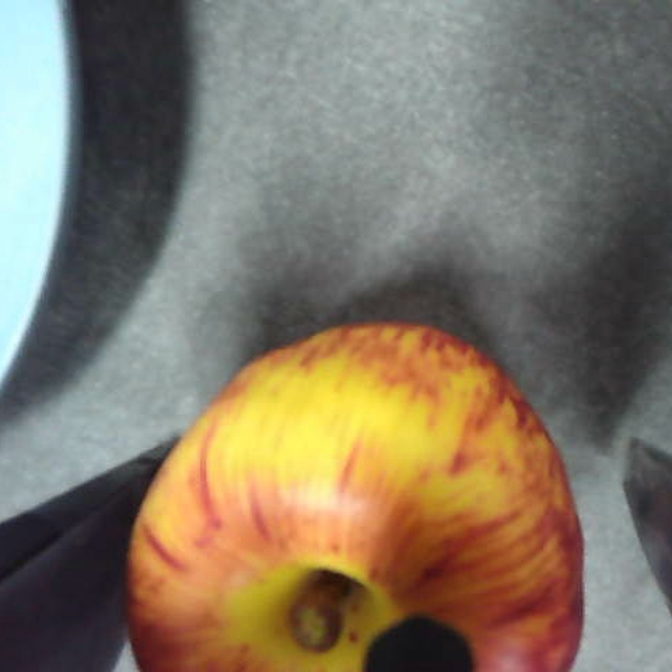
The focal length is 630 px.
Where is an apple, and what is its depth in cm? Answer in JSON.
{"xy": [371, 482], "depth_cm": 7.7}
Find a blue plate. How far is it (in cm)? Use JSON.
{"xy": [13, 101], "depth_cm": 12.4}
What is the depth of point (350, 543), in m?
0.077
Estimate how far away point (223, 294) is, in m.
0.138
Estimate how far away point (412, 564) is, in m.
0.077
